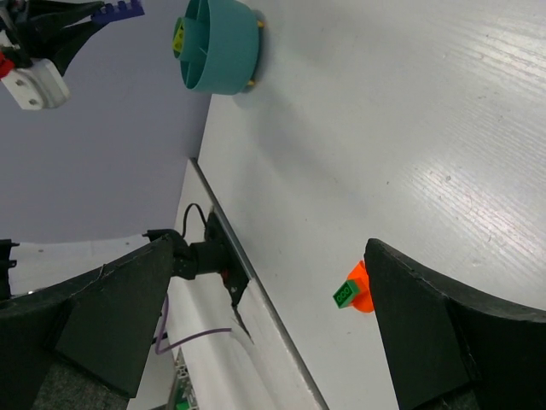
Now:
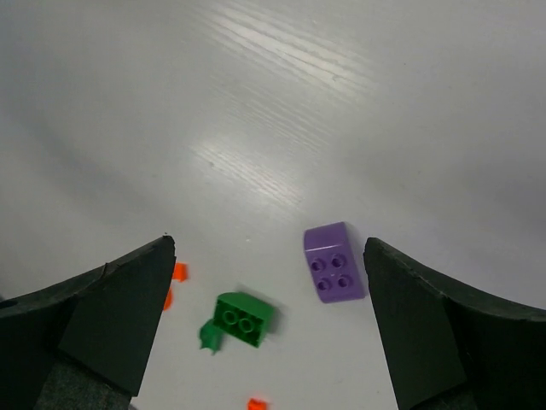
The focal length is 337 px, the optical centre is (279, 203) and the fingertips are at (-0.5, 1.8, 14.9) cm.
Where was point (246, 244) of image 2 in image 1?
[471, 269]
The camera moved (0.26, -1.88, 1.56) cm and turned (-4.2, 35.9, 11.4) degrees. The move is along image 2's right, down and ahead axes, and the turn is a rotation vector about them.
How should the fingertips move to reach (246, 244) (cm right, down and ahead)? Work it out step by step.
In image 1: (471, 269)
Lens distortion: small
Corrected for the turn = (471, 269) rotated by (4.2, -35.9, -11.4) degrees = (248, 222)
Parallax in y = 222 - 244 = -22 px
Pixels from centre = 222 - 203 = 19 px
Depth = (focal length * move down - pixels from centre * move ahead) / parallax = (337 * (-1.88) - 19 * 1.56) / (-22) = (-633.56 - 29.64) / (-22) = -663.2 / (-22) = 30.1 cm
Right of the camera = (x - centre x) * depth / focal length = (246 - 279) * 30.1 / 337 = -2.9 cm
Down from the camera = (y - centre y) * depth / focal length = (244 - 203) * 30.1 / 337 = 3.7 cm
From the fingertips = (right, down, depth) - fingertips = (-2.9, 3.7, 30.1) - (-0.5, 1.8, 14.9) = (-2.4, 1.9, 15.2) cm
Would closing now pinch that exact spot? no
